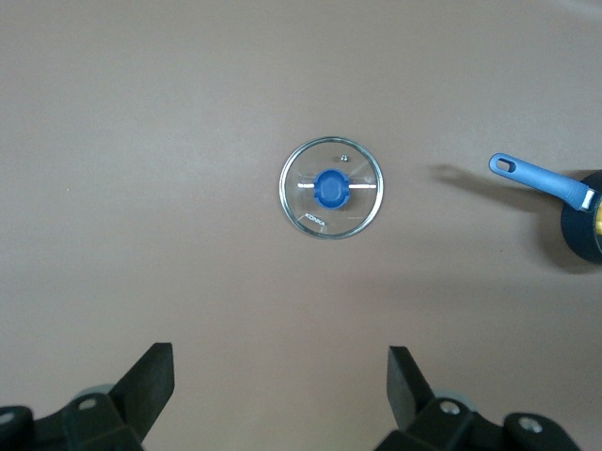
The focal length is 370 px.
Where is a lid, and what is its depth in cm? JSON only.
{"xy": [331, 178], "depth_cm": 56.1}
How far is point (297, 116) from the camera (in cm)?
60.8
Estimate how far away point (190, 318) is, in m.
0.65
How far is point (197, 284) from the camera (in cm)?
64.7
